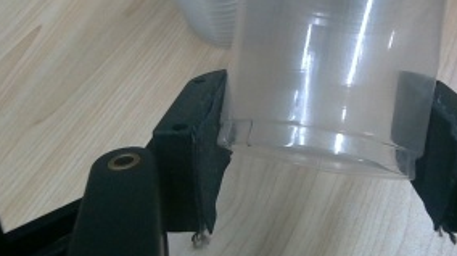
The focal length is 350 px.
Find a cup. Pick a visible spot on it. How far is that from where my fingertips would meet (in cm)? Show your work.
Where the fingertips would meet: pixel (309, 110), depth ≈ 11.4 cm
Cup: pixel (333, 66), depth ≈ 7.4 cm
Forward = object depth - fingertip depth = 7.4 - 11.4 = -4.0 cm
Right of the fingertips ≈ 0.2 cm
Down from the fingertips ≈ -1.2 cm
Distance = sqrt(forward^2 + right^2 + down^2) = sqrt((-4.0)^2 + 0.2^2 + (-1.2)^2) = 4.2 cm
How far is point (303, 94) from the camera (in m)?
0.074
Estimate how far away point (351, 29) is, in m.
0.074
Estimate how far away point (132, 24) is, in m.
0.240
